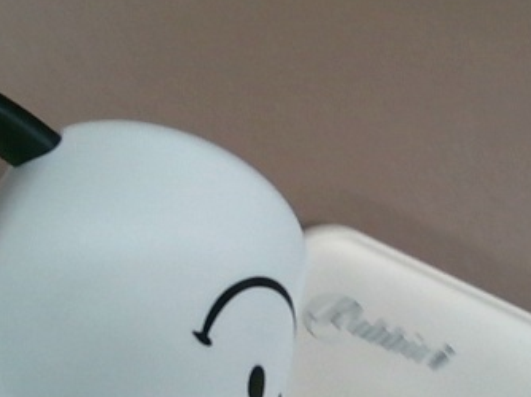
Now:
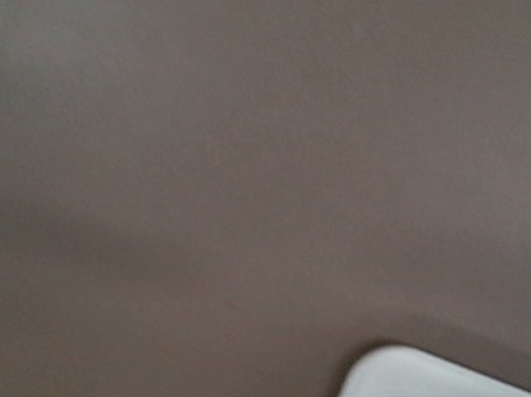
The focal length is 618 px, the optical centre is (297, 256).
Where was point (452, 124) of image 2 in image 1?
out of view
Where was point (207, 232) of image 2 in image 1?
[112, 76]
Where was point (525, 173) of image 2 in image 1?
[485, 39]
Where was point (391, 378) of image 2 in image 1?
[325, 271]
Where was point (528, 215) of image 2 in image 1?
[487, 87]
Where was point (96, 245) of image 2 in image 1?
out of view
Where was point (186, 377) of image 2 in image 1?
hidden
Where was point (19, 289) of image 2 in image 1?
out of view
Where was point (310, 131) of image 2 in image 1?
out of view
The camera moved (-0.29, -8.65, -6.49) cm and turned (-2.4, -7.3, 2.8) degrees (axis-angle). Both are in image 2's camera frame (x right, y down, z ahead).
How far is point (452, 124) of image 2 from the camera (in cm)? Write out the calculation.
Match in image 1: out of view, so can't triangulate
Estimated depth ≈ 37.2 cm
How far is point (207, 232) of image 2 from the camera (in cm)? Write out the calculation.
Match in image 1: (112, 76)
Lens distortion: small
With the camera's turn undone = (112, 76) rotated by (2.4, 7.3, -2.8) degrees = (184, 61)
Disparity in y = 61 - 232 = -171 px
Pixels from centre = 61 - 256 = -195 px
Depth = (focal length × move down - pixels from centre × move ahead) / disparity = (618 × (-8.65) - (-195) × (-6.49)) / (-171) = (-5345.7 - 1265.55) / (-171) = -6611.25 / (-171) = 38.7 cm
